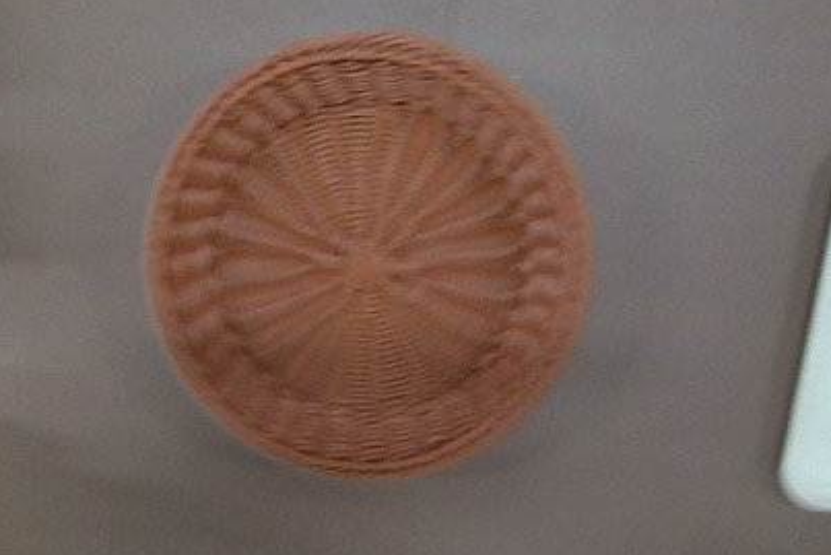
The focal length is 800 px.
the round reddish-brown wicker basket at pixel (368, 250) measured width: 29.1 centimeters
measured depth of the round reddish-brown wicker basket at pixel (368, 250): 56.5 centimeters
